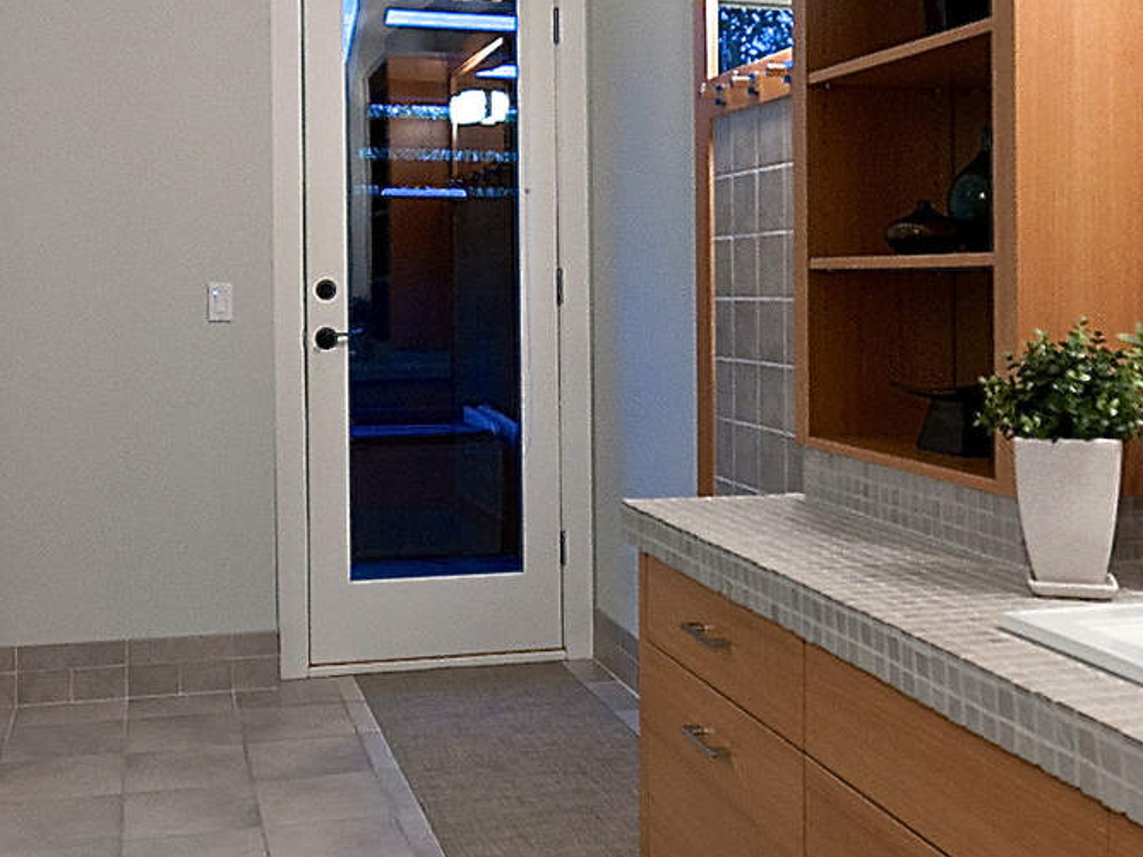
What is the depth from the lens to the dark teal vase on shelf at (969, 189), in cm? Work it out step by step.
Opposite edges: (987, 129), (986, 249)
Actual span across the line of sight: about 18.2 cm
Apparent span = sqrt((987 - 986)^2 + (249 - 129)^2) = 120 px
Focal length: about 1540 px
Distance from the camera = focal length * actual span / apparent span = 1540 * 18.2 / 120 = 233.6 cm
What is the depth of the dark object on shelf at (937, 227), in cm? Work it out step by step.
Opposite edges: (885, 229), (989, 223)
Actual span across the line of sight: about 16.0 cm
Apparent span = sqrt((989 - 885)^2 + (229 - 223)^2) = 104 px
Distance from the camera = focal length * actual span / apparent span = 1540 * 16.0 / 104 = 236.9 cm
